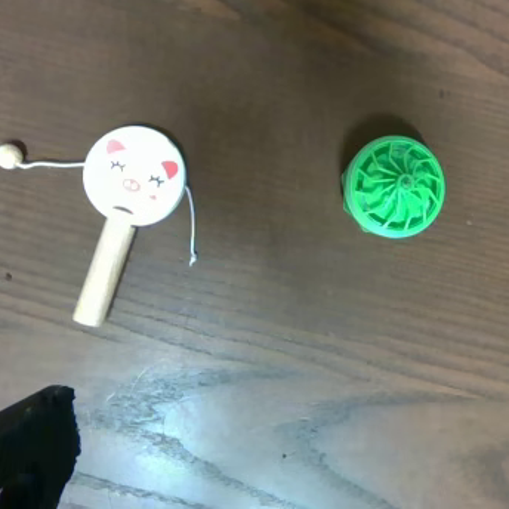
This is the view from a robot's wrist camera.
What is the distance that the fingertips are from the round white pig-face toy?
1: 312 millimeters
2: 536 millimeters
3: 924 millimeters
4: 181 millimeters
4
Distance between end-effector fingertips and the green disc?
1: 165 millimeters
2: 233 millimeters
1
